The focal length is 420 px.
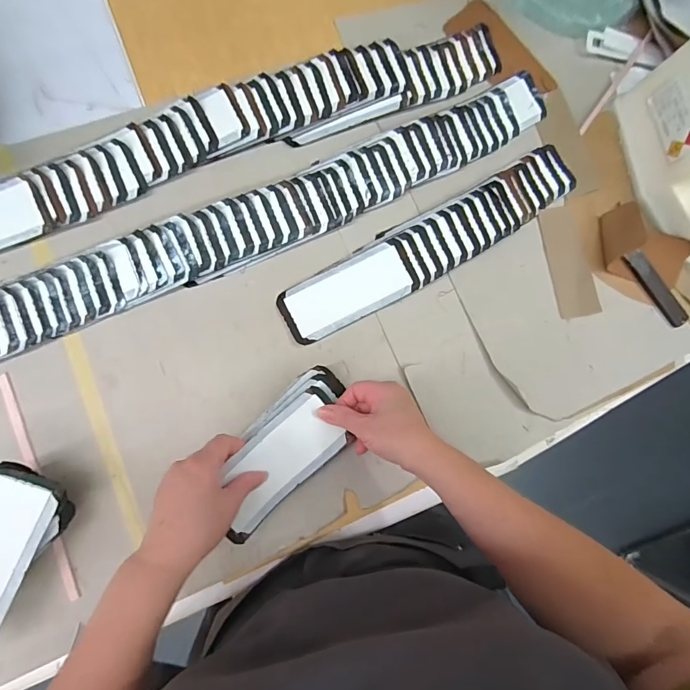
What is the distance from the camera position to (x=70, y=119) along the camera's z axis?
0.494 m

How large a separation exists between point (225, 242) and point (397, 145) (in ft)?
0.790

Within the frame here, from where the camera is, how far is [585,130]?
1.835 ft

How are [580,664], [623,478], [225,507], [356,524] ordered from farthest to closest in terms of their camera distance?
[623,478], [356,524], [225,507], [580,664]

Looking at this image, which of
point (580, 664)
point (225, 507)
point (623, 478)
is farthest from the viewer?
point (623, 478)

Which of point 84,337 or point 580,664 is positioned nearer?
point 580,664

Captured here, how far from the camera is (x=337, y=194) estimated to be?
1.642 ft

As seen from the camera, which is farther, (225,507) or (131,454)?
(131,454)

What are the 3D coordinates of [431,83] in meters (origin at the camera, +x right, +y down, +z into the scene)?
(0.111, -0.337, 0.535)

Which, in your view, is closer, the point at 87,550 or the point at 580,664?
the point at 580,664

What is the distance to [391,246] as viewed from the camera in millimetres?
502

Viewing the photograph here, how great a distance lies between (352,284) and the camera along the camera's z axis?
0.502 m

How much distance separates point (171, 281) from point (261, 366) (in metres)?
0.139

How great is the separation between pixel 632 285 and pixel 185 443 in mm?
590

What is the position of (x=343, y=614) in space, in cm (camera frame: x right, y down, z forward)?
(-0.1, 18.7, 28.9)

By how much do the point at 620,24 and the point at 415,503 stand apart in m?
0.707

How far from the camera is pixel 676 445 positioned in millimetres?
1420

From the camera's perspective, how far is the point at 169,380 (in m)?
0.464

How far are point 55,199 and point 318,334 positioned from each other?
1.088ft

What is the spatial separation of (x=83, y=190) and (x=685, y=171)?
28.49 inches

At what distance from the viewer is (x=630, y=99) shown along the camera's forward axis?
55.0 centimetres

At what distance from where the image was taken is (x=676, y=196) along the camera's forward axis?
1.727ft

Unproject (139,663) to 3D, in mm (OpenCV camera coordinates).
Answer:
(-142, 219, 287)
